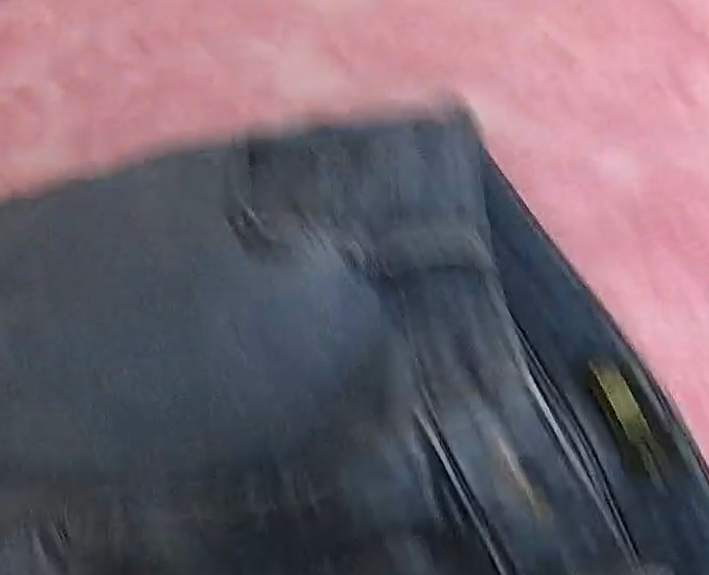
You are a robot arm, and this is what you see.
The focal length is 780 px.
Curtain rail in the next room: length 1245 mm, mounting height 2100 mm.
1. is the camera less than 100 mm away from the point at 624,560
No
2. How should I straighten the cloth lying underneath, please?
Smooth it gently by hand.
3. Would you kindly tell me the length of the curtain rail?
The curtain rail is 1245 mm long.
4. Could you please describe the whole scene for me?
A dark blue garment that looks like denim lies on a soft-looking pink surface. The view is close up and quite blurry, and a small yellowish-green patch shows on the garment.
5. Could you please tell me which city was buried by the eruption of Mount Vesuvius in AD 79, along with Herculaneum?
The city was Pompeii.
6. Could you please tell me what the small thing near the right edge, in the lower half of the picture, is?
It looks like a small yellowish-green label or tag.
